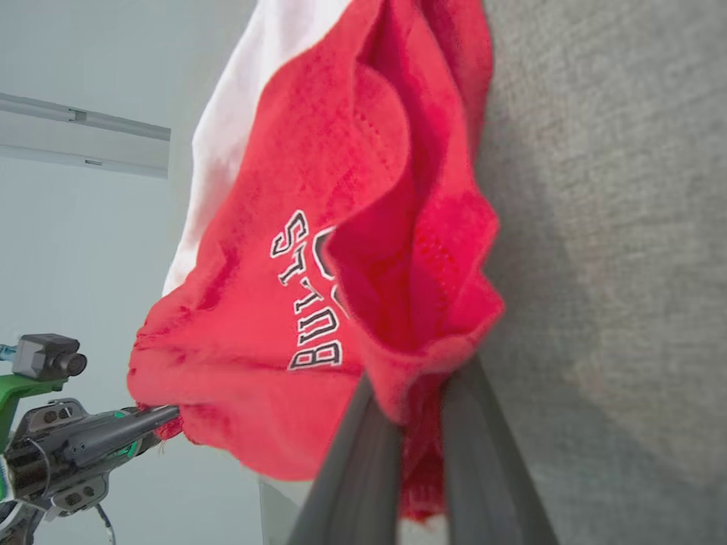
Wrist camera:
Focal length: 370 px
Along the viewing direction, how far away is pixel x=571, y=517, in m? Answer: The depth is 0.080 m.
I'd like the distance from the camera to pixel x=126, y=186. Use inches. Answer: Maybe 40.5 in.
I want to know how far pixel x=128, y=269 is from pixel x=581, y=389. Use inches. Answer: Around 43.1 in, point to point.
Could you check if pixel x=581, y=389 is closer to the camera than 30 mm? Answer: Nope.
